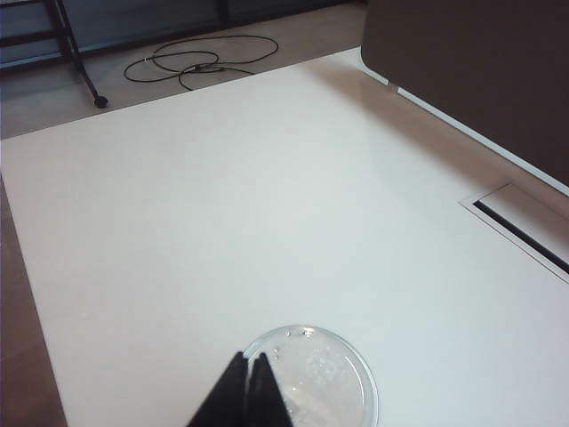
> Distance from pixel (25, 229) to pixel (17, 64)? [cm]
about 226.7 cm
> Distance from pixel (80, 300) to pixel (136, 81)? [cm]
about 212.4 cm
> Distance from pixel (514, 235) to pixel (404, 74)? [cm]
about 38.9 cm
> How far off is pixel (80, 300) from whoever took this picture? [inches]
about 18.2 in
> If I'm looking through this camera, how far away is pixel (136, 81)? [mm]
about 2308 mm
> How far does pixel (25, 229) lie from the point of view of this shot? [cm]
about 53.5 cm
